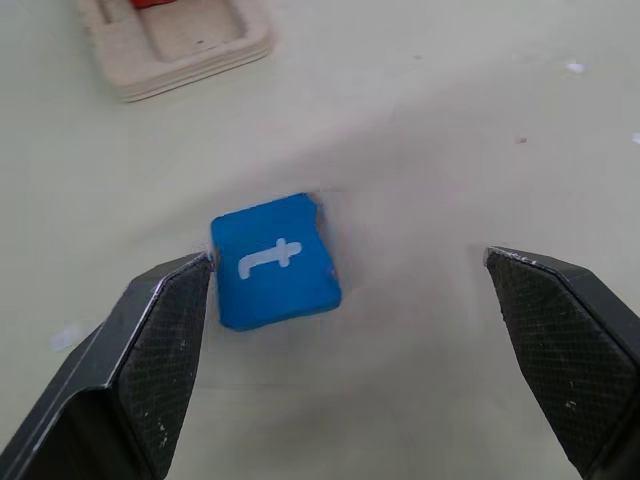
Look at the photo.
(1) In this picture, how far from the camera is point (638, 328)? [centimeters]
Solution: 6.2 centimeters.
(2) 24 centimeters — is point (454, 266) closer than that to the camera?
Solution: Yes.
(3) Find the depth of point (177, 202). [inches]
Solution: 4.7 inches.
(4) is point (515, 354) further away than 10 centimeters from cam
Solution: No.
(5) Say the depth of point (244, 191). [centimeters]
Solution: 12.1 centimeters.
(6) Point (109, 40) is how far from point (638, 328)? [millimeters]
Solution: 170 millimeters.
